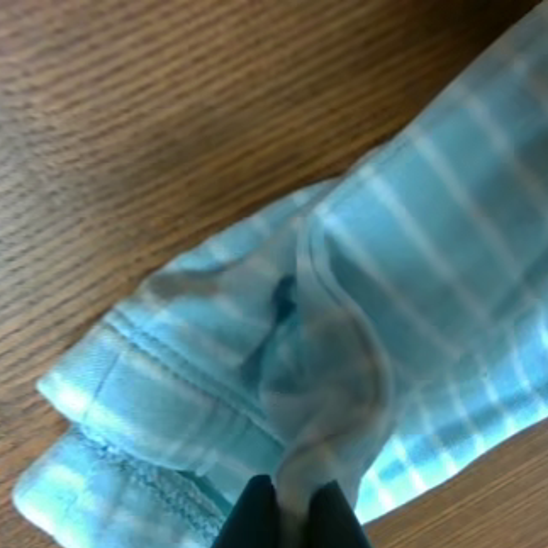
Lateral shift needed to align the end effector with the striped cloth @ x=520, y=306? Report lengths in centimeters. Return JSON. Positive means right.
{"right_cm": 5.7}

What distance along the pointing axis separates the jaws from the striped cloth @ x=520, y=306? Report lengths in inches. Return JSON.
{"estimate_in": 2.2}

